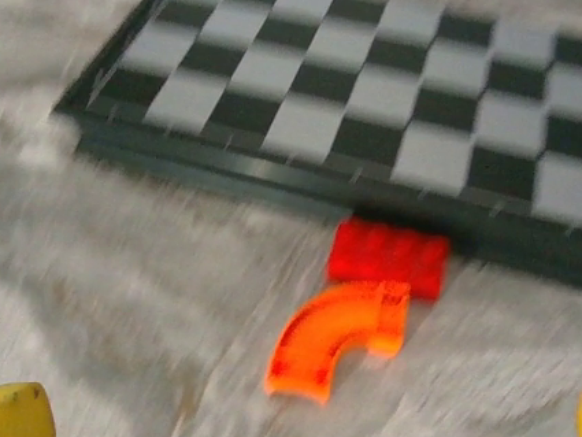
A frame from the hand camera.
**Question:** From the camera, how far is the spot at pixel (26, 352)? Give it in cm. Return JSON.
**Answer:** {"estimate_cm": 29.9}

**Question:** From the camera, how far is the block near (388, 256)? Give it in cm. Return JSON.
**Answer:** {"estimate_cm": 29.8}

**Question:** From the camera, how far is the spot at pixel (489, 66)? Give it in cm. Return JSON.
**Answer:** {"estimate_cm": 34.6}

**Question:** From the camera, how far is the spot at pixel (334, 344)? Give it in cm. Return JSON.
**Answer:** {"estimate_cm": 27.9}

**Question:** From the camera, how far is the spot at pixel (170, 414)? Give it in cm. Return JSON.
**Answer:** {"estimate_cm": 27.7}

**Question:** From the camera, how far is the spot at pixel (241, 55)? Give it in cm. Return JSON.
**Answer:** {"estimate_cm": 36.1}

